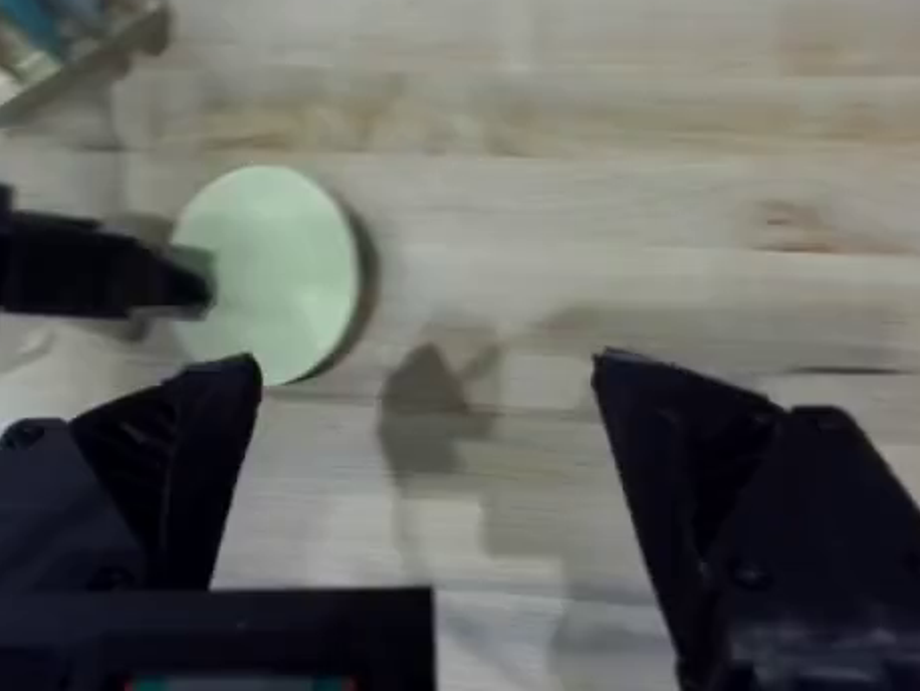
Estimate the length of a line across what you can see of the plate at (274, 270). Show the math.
True size: about 11.8 cm
Edge pixels: (263, 165), (272, 384)
Apparent size = sqrt((272 - 263)^2 + (384 - 165)^2) = 219 px
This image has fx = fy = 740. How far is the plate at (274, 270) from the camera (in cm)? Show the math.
Distance = focal length * true size / apparent size = 740 * 11.8 / 219 = 39.9 cm
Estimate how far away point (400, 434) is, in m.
0.382
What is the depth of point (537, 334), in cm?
37.8
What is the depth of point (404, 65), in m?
0.397
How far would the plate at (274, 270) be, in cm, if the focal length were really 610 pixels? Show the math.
Distance = focal length * true size / apparent size = 610 * 11.8 / 219 = 32.9 cm
